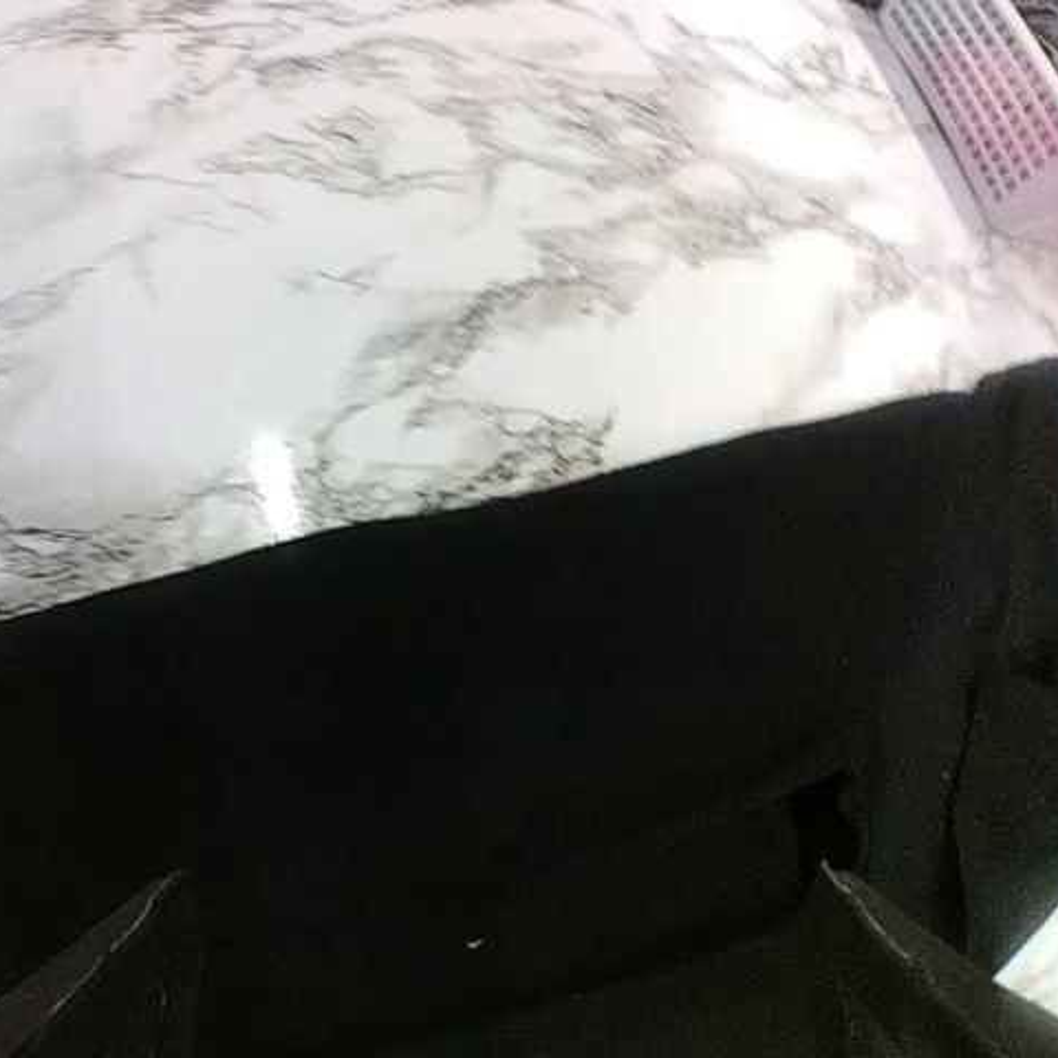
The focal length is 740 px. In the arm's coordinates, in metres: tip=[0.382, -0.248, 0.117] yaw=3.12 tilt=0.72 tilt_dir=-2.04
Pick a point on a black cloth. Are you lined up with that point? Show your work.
Black cloth: pixel (483, 761)
Where the gripper would land if it went straight down: (365, 818)
Offset right in the image: about 0.034 m
Offset up in the image: about 0.015 m
Image right, in the arm's axes = (cos(yaw), sin(yaw)) = (cos(3.12), sin(3.12)) = (-1.000, 0.022)
Image up, in the arm's axes = (-sin(yaw), cos(yaw)) = (-0.022, -1.000)
Move = offset right * image right + offset up * image up = 0.034 * (-1.000, 0.022) + 0.015 * (-0.022, -1.000) = (-0.034, -0.014) m
Goal = tip + move = (0.382, -0.248) + (-0.034, -0.014) = (0.348, -0.262) m
Distance to move = sqrt((-0.034)^2 + (-0.014)^2) = 0.037 m
Lined up (within 0.02 m)? 0.037 >= 0.02, so no
